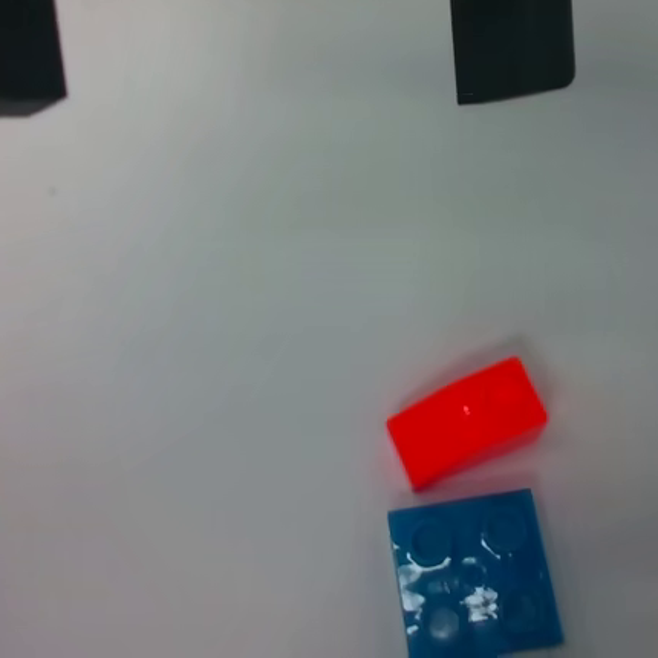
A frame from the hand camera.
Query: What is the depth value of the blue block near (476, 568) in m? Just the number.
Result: 0.187
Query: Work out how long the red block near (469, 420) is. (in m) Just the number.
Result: 0.032
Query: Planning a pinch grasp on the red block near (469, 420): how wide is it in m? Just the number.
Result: 0.018
